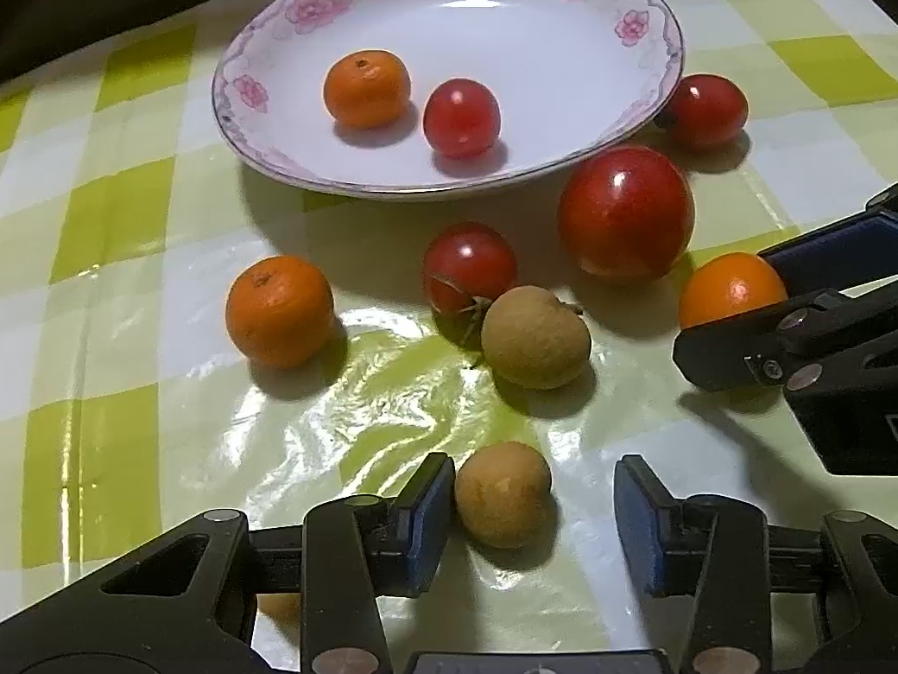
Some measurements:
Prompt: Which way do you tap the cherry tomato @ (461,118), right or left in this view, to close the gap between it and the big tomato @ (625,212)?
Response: right

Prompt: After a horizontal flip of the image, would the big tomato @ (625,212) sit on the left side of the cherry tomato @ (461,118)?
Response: yes

